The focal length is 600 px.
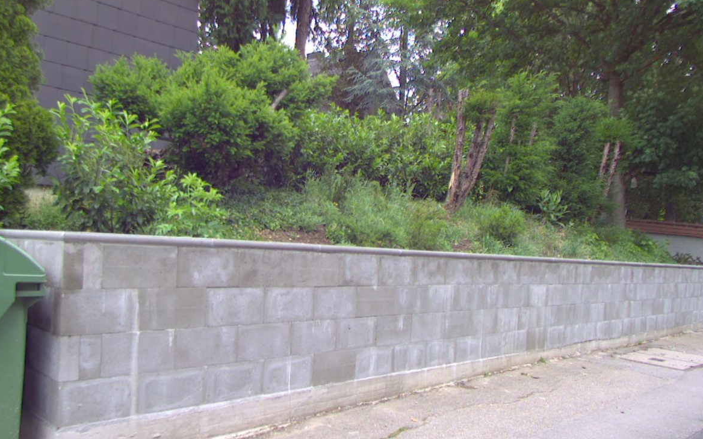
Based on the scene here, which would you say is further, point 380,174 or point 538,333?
point 380,174

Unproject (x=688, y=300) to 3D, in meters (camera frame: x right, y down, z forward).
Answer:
(5.95, 1.42, 11.42)

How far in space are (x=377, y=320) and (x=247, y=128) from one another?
8.42ft

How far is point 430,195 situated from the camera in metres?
11.9

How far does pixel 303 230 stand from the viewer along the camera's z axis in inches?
274

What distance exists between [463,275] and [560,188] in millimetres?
8658

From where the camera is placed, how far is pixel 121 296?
3.36 m

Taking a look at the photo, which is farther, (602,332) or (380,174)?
(380,174)

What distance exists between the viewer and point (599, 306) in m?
8.59

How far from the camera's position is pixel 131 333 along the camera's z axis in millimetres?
3398

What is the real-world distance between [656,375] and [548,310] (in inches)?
50.8

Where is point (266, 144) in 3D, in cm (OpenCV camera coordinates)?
(-103, -87, 722)

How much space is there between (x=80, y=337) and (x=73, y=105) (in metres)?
2.45

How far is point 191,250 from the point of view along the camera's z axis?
3729 millimetres

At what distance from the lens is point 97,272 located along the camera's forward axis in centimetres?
325

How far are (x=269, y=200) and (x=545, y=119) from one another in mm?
7984

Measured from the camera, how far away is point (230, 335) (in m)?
3.97

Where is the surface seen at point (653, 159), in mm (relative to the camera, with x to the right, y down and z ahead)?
(8698, -1626, 18888)

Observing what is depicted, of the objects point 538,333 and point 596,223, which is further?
point 596,223

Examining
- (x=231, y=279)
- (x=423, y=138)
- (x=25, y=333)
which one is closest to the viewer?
(x=25, y=333)

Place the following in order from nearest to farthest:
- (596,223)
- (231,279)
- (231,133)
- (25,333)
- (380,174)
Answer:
1. (25,333)
2. (231,279)
3. (231,133)
4. (380,174)
5. (596,223)

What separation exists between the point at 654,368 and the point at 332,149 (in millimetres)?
5549

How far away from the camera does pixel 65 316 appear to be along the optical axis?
3.11 m
